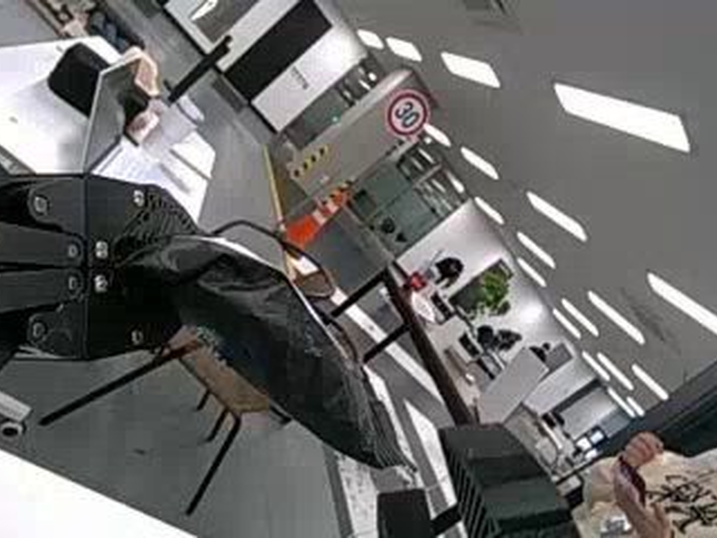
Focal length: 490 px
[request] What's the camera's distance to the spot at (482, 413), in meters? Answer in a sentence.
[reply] The distance between the lens and the spot at (482, 413) is 1.388 meters.
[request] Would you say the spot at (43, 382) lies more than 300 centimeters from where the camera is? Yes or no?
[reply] no
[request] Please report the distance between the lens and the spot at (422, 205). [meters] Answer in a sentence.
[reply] The spot at (422, 205) has a depth from the camera of 7.768 meters.
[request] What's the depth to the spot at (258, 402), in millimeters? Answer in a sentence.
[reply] The estimated depth of the spot at (258, 402) from the camera is 1524 millimeters.
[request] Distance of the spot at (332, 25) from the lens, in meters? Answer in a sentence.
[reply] The estimated depth of the spot at (332, 25) from the camera is 7.217 meters.
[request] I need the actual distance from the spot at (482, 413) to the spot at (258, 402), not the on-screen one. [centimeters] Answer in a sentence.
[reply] The Euclidean distance from the spot at (482, 413) to the spot at (258, 402) measures 68.2 centimeters.
